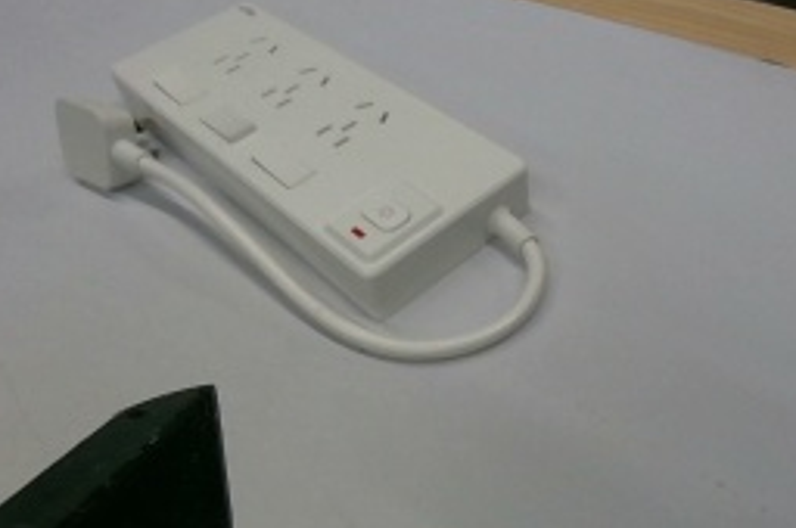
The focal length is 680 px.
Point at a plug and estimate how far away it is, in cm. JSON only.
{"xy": [97, 122], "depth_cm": 29.5}
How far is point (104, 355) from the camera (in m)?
0.261
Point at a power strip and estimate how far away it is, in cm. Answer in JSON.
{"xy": [362, 175], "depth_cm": 27.5}
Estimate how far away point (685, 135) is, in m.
0.315
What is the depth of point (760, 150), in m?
0.306
